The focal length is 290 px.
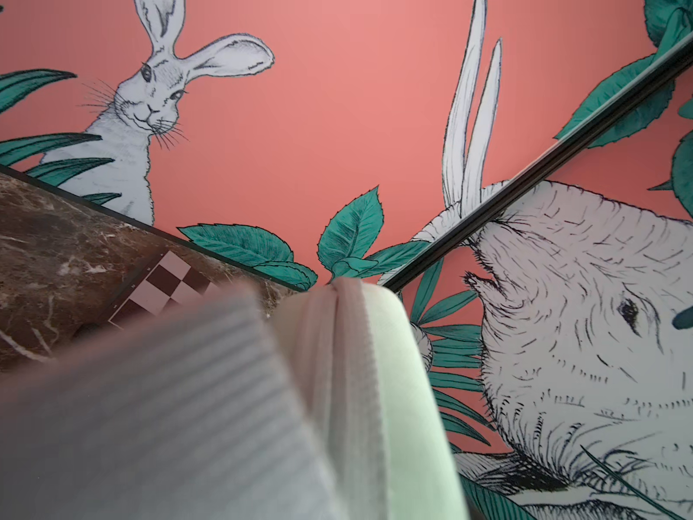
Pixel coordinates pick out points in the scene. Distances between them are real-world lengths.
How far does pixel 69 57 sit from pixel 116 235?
18.1cm

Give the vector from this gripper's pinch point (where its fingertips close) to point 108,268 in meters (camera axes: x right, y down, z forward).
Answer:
(-0.268, -0.040, 0.221)

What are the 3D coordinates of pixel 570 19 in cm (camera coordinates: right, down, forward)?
(37.5, -37.9, 50.5)

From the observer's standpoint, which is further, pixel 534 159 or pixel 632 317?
pixel 534 159

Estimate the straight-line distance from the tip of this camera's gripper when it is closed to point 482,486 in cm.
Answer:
69.1

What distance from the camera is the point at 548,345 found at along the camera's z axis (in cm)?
62.2

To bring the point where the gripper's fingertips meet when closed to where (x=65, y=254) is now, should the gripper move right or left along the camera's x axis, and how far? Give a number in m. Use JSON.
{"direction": "left", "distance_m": 0.291}

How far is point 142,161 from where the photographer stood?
37.0 centimetres

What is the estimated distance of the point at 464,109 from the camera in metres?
0.545

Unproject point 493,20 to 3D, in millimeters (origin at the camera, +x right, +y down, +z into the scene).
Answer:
(226, -347, 455)

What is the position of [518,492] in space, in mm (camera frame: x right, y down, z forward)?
(320, 407, 577)

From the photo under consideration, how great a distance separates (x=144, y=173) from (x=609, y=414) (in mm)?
834

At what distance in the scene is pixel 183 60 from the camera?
319mm

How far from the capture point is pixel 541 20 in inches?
19.18

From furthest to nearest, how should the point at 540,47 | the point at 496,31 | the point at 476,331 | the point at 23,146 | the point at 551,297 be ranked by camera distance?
the point at 476,331 → the point at 551,297 → the point at 540,47 → the point at 496,31 → the point at 23,146

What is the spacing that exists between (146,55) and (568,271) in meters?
0.799

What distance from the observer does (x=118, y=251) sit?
1.112ft

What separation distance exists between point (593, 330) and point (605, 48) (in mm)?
501

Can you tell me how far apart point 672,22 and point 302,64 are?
73.6 centimetres

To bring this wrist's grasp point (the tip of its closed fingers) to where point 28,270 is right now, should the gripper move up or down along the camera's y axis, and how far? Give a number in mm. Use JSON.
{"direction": "up", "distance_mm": 39}

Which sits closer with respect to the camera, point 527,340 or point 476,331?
point 527,340

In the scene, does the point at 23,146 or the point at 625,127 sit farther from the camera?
the point at 625,127

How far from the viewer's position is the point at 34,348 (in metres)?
0.227

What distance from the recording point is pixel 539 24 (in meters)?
0.490

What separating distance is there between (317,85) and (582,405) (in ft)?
2.267

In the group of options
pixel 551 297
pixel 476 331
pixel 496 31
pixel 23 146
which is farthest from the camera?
pixel 476 331

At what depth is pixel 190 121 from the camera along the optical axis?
364mm
